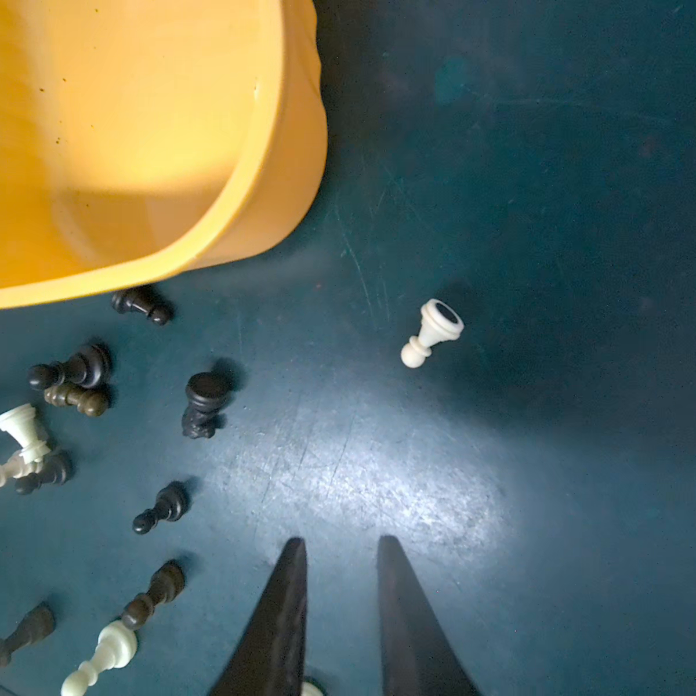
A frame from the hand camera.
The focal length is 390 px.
1. Gripper tips nearest to the black pawn located at (173, 503) or the yellow storage box located at (92, 146)?
A. the yellow storage box
B. the black pawn
B
2. Euclidean distance, fingertips → the white pawn located at (440, 327)?
A. 15.5 cm
B. 8.1 cm
B
